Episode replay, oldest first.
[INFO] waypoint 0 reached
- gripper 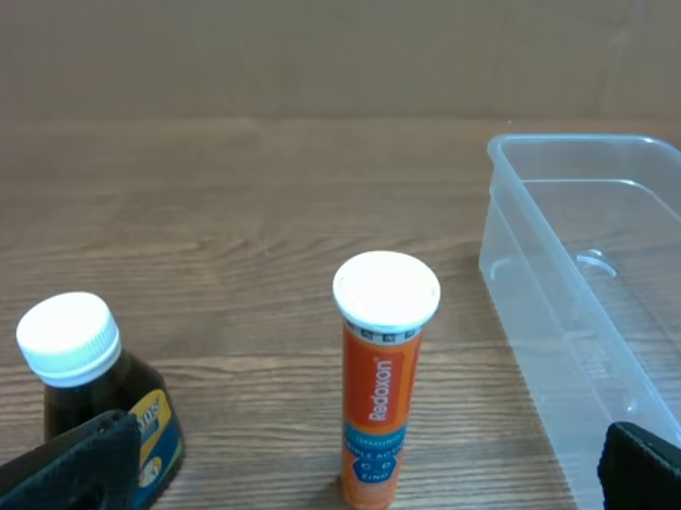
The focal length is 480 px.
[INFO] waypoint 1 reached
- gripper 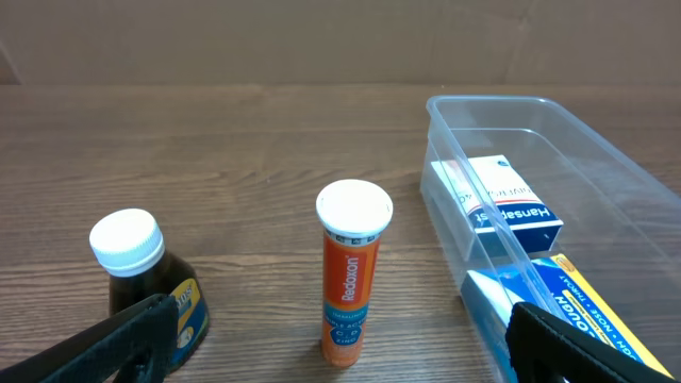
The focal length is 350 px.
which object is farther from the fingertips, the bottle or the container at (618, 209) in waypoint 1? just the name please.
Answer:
The container.
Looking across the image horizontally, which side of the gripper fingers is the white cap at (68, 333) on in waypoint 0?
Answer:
Left.
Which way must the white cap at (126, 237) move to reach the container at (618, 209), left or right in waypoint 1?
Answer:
Right.
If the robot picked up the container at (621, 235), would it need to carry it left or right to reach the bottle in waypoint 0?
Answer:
Left.
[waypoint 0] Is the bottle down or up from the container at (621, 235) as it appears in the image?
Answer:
Down.
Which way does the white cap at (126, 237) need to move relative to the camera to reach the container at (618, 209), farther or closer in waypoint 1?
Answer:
Farther.
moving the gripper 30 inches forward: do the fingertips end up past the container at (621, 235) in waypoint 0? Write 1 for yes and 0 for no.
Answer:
1
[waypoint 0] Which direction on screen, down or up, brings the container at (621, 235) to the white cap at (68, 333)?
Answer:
Down.
